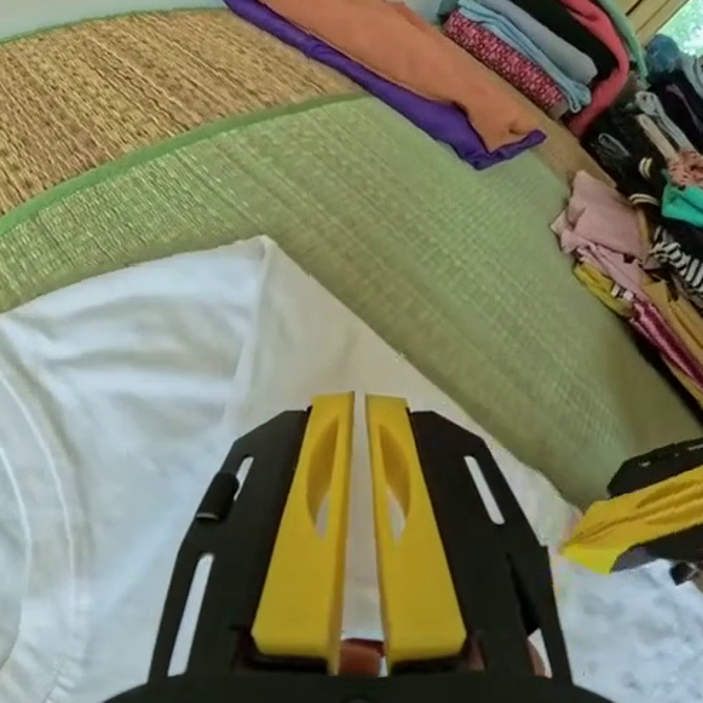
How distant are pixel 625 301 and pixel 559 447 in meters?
0.252

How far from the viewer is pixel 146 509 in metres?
0.159

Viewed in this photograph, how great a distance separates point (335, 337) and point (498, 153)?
40.9 cm

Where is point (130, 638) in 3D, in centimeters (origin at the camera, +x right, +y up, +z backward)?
(-9.8, -11.9, -12.8)

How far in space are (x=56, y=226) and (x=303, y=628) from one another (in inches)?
10.58

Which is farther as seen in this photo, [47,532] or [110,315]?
[110,315]

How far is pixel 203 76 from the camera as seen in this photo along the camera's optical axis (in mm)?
353

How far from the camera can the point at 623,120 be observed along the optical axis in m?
0.779

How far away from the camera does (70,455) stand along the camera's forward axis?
0.507 feet

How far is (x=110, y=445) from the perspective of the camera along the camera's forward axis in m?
0.165

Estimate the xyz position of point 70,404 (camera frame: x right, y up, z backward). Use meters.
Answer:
(-0.136, -0.021, -0.165)

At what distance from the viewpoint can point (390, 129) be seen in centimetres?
43.5

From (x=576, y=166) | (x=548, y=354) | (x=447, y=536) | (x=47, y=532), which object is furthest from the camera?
(x=576, y=166)

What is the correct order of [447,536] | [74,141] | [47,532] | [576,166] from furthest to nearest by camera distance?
1. [576,166]
2. [74,141]
3. [47,532]
4. [447,536]

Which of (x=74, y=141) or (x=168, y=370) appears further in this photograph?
(x=74, y=141)

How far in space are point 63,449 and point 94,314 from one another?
0.239ft

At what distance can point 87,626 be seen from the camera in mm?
122

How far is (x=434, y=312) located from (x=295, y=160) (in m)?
0.179

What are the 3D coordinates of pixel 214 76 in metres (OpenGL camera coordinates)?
(-0.142, 0.294, -0.361)

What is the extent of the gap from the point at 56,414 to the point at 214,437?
0.080m

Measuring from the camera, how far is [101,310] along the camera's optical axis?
191 mm

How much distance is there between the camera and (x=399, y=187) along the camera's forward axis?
0.380 metres
